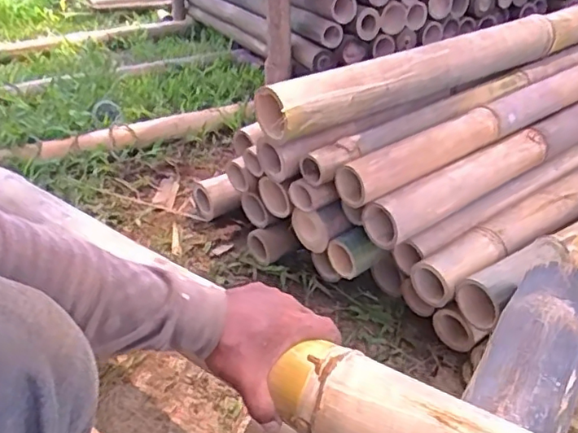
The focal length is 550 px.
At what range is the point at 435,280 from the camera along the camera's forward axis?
0.714 m

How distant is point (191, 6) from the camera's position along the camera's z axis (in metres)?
2.418

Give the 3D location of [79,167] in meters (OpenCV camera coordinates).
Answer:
(-0.440, -0.102, 1.227)

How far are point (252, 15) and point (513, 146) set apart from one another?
124.1 cm

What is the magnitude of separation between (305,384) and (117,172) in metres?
0.889

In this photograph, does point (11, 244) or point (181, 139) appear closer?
point (11, 244)

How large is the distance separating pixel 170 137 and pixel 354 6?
57.5 centimetres

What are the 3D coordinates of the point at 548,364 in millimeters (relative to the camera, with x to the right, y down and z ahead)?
(250, 143, 510)

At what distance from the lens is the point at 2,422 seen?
0.283 m

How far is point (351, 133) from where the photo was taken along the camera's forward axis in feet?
2.623

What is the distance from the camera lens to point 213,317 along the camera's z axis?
489mm

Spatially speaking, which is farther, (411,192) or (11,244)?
(411,192)

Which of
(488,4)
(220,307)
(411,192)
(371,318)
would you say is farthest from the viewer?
(488,4)

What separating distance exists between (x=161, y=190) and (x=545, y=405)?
35.62 inches

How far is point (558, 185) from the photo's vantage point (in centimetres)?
89.4

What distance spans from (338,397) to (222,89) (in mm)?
1381

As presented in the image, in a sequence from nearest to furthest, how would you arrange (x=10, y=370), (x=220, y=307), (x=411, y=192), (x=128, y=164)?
(x=10, y=370) < (x=220, y=307) < (x=411, y=192) < (x=128, y=164)

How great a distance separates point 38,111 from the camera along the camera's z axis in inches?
56.24

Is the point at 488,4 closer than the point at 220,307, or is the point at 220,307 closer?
the point at 220,307

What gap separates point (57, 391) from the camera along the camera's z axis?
30.4cm

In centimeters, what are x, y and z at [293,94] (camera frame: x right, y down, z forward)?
(0.7, -15.2, 70.2)

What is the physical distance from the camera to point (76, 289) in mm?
423

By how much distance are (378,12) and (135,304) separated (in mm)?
1224
